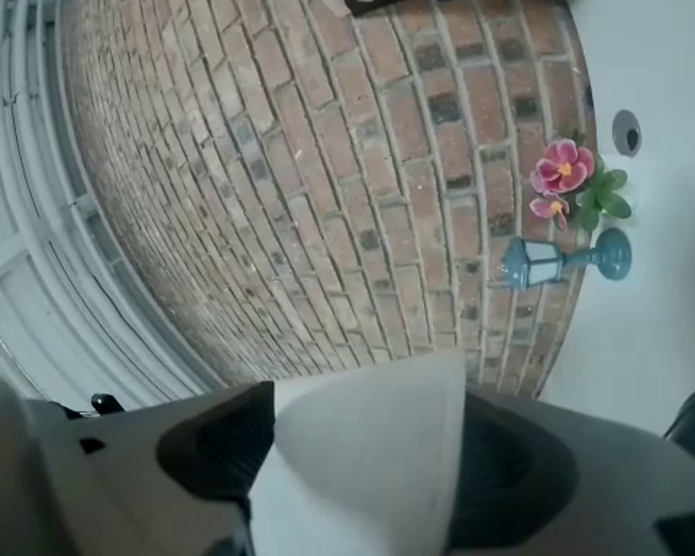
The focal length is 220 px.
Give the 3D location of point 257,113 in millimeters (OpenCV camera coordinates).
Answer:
(-169, -303, 335)

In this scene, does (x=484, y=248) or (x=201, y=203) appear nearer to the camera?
(x=484, y=248)

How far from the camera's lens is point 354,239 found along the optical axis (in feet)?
1.37

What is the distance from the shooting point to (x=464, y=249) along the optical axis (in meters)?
0.35

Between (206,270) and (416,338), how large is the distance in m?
0.68

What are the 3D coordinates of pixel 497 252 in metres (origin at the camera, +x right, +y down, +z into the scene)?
(0.259, -0.045, 0.331)

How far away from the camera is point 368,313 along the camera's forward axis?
0.52 m

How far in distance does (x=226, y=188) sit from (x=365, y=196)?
0.33 meters

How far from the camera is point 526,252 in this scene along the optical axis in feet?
0.75

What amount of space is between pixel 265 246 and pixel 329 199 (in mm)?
215

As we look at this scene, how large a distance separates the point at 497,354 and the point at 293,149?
2.054 feet

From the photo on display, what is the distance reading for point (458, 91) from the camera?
228mm

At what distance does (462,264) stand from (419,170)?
0.600 feet

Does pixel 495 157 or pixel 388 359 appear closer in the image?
pixel 495 157

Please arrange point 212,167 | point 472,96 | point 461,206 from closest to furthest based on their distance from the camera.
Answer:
1. point 472,96
2. point 461,206
3. point 212,167

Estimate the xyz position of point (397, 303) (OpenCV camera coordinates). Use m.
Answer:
(0.109, 0.055, 0.468)

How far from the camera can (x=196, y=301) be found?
0.83m

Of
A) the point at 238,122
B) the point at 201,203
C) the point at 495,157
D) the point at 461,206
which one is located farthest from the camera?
the point at 201,203

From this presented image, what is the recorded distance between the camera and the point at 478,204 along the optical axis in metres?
0.30

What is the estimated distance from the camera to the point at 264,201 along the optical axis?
1.443 feet

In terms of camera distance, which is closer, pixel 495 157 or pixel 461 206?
pixel 495 157

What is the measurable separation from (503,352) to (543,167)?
1.428 ft

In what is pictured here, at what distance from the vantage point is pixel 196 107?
0.36 meters
